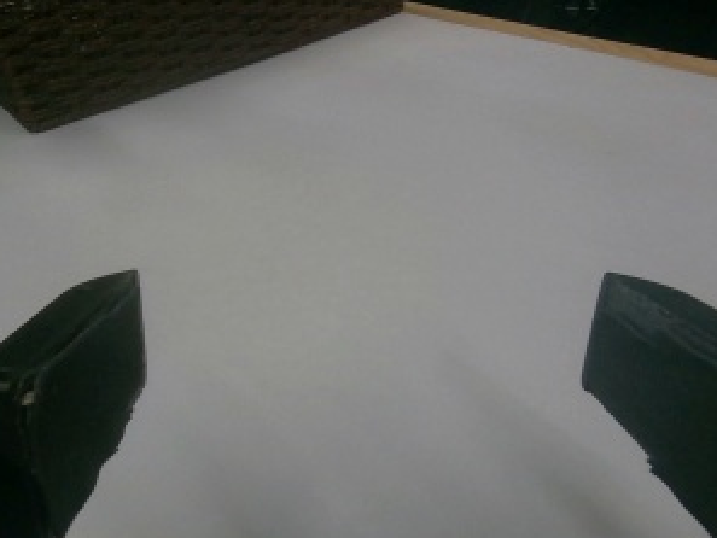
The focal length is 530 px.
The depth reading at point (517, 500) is 6 inches.
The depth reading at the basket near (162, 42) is 14 inches.
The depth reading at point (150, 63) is 14 inches.
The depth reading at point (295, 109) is 14 inches.
